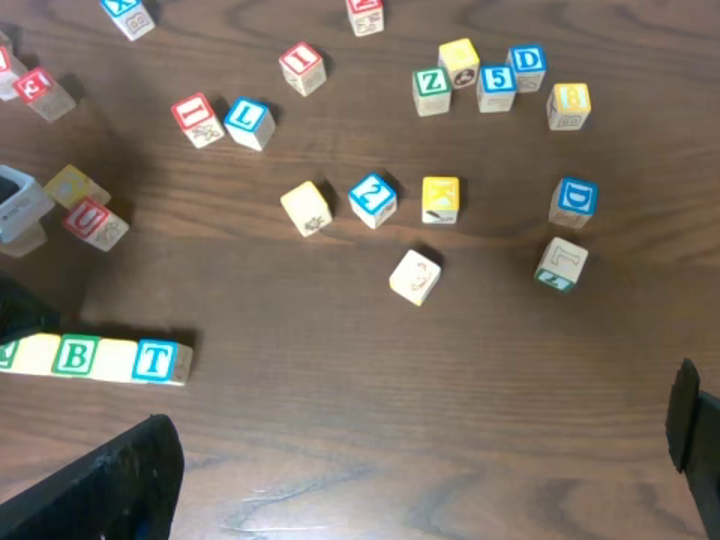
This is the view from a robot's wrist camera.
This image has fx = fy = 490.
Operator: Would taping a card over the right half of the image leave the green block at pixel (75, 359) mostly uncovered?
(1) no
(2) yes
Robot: 2
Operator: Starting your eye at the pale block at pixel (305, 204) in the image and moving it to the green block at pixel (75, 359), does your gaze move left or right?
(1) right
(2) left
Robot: 2
